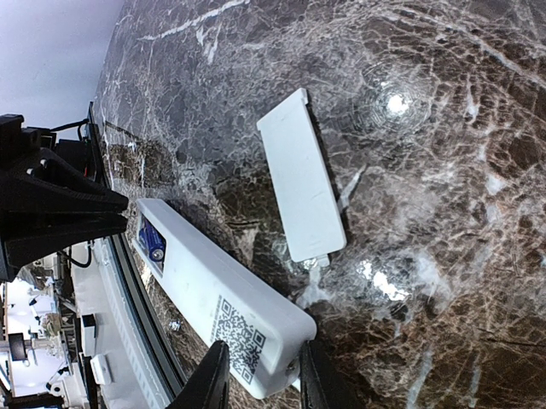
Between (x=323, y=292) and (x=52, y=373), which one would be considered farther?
(x=52, y=373)

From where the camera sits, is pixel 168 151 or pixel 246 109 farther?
pixel 168 151

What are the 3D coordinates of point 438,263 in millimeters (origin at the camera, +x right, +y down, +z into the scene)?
(48, 16, 70)

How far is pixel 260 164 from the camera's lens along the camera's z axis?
125 mm

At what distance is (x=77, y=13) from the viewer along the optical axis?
0.419 metres

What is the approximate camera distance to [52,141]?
0.384 meters

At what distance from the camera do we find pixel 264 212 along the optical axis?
12.2 cm

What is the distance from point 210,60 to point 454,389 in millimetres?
195

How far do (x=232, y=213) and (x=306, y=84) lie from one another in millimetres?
68

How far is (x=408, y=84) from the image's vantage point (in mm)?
76

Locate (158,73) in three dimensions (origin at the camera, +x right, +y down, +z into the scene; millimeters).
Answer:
(-93, -115, 227)

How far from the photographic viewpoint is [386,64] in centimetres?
8.1

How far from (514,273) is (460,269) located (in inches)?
0.62

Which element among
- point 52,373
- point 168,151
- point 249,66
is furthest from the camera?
point 52,373

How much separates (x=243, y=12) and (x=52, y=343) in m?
3.429

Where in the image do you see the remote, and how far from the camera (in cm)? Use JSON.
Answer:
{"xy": [205, 290], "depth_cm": 11.7}

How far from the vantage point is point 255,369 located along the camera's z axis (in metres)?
0.091

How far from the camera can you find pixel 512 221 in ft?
0.180
